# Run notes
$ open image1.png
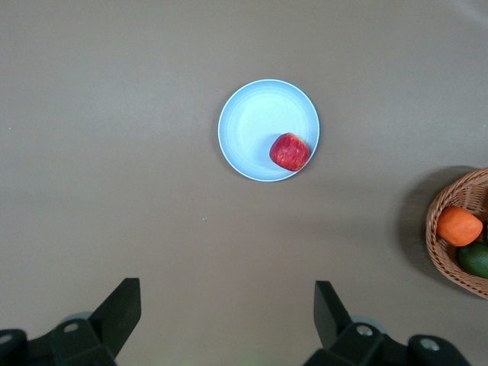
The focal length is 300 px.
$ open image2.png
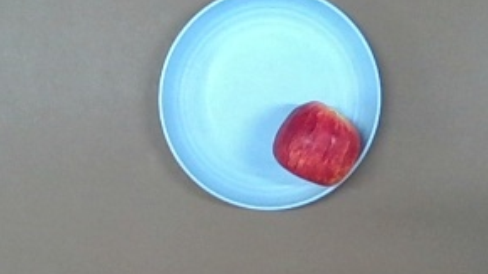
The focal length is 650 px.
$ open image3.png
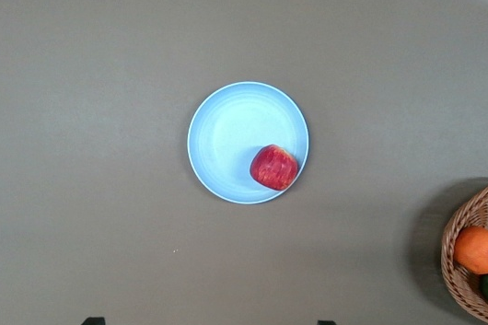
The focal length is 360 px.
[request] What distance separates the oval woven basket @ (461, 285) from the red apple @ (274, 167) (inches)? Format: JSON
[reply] {"value_in": 14.9}
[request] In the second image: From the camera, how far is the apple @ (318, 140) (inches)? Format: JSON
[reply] {"value_in": 22.1}
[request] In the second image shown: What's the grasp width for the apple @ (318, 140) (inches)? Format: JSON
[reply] {"value_in": 3.0}
